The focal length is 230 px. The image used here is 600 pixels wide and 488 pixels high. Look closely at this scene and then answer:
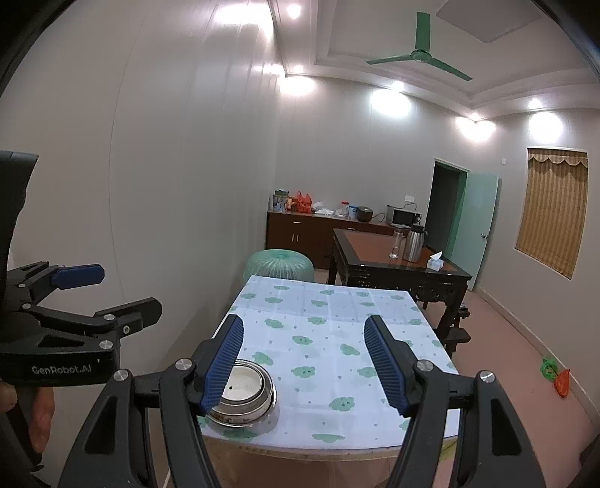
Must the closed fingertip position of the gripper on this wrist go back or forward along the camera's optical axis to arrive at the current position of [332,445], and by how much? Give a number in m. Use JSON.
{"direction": "forward", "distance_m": 0.231}

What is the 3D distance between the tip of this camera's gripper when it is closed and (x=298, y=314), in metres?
0.74

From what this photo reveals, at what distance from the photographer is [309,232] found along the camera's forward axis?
318.1cm

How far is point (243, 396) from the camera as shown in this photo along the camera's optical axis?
401 millimetres

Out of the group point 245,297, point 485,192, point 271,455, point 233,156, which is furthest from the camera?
point 485,192

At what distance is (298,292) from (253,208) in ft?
4.53

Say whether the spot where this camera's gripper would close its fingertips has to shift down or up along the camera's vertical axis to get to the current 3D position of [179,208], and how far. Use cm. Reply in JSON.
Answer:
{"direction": "up", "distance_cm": 24.2}

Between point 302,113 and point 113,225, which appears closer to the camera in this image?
point 113,225

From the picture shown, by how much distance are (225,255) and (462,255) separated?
151.20 inches

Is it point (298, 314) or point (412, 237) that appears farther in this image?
point (412, 237)

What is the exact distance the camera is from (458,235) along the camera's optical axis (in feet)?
11.49

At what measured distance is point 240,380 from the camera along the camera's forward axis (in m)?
0.45

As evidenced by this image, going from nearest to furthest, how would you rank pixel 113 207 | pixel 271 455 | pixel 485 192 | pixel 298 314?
1. pixel 271 455
2. pixel 113 207
3. pixel 298 314
4. pixel 485 192

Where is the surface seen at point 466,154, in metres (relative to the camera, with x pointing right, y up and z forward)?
(2.980, 1.891, 3.068)

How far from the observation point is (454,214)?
3.65 m

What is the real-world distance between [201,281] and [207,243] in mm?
211

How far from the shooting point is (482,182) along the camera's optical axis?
9.277 ft

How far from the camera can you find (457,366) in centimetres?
152.8

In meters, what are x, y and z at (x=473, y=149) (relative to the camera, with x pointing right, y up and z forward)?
(3.179, 2.006, 3.020)

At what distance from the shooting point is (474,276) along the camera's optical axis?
3012mm

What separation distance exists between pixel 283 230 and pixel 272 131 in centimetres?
135.6

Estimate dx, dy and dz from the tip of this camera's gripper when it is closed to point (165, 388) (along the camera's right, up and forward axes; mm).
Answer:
(-49, -10, -68)

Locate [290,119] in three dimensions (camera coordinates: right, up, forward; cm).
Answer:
(-17.8, 209.0, 302.7)

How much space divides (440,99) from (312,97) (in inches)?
84.37

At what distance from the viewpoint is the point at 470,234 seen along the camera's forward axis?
317.6 centimetres

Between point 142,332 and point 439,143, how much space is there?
14.353ft

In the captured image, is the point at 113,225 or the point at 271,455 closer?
the point at 271,455
